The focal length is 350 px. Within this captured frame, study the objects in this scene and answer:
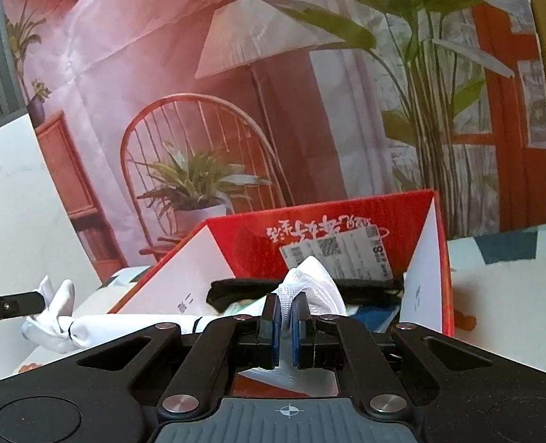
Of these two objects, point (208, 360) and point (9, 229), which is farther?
point (9, 229)

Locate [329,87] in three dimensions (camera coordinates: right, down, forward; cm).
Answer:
(9.4, -22.4, 56.0)

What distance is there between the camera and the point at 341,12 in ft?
1.607

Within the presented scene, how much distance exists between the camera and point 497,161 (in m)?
0.502

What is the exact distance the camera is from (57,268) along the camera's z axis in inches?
44.35

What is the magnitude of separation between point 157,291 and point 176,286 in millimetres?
33

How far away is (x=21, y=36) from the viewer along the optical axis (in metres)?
0.731

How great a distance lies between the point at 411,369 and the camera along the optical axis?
0.242ft

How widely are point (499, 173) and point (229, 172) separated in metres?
0.510

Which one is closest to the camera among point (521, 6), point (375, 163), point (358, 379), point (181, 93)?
point (358, 379)

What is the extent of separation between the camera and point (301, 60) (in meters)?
0.552

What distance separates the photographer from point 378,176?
2.000 feet

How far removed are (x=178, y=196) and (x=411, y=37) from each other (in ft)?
1.890

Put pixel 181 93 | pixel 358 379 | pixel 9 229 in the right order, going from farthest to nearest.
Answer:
1. pixel 9 229
2. pixel 181 93
3. pixel 358 379

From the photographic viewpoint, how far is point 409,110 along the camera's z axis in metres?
0.529

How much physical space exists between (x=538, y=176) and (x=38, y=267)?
4.829ft

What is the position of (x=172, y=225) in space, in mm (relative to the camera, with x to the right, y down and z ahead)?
(-242, 11, 831)

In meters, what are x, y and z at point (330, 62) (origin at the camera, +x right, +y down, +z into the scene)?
(0.093, -0.261, 0.538)

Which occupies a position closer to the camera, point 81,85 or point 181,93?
point 181,93

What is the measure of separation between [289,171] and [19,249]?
1036mm

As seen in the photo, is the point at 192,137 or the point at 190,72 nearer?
the point at 190,72

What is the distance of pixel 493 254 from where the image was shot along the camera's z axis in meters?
0.415

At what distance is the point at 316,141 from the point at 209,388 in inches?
23.17
